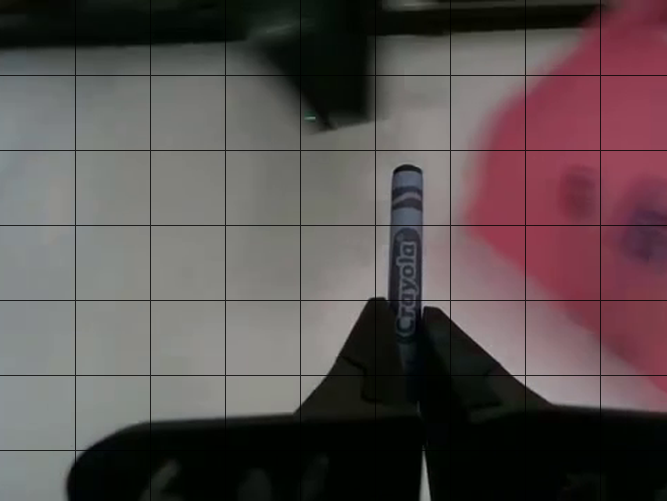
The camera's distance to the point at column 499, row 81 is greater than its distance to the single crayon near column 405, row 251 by 19.1 cm.
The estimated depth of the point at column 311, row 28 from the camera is 17.5 cm.
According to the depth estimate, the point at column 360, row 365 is 7.4 cm from the camera.
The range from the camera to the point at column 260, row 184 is 25.7 cm.
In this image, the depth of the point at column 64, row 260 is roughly 23.3 cm.
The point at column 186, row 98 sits 28.4 cm from the camera.
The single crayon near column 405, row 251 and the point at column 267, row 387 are 12.9 cm apart.
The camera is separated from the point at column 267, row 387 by 20.7 cm.
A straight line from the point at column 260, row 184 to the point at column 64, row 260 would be 10.5 cm long.
